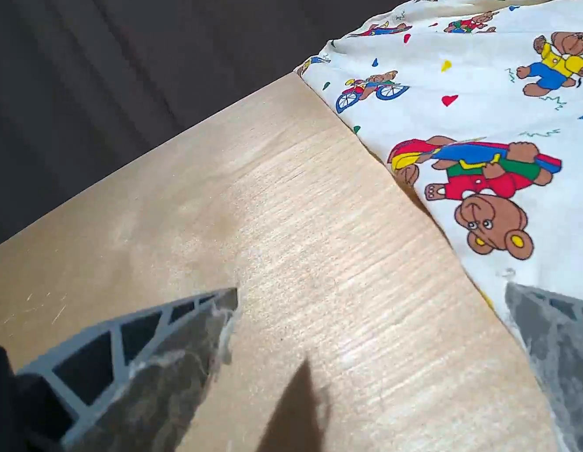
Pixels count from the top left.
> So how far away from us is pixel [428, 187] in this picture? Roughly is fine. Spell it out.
one hundred fifty-nine millimetres
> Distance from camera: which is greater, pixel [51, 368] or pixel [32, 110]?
pixel [32, 110]
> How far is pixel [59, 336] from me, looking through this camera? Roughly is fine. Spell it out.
two hundred fifty-four millimetres
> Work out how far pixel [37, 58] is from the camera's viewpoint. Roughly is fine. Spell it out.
nine hundred forty-nine millimetres
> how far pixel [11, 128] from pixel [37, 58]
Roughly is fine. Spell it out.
one hundred eighty-two millimetres
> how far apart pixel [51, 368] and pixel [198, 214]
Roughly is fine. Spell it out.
two hundred ten millimetres
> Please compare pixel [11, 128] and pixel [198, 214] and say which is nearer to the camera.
pixel [198, 214]
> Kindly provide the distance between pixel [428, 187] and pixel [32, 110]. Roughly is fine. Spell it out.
one thousand one hundred two millimetres
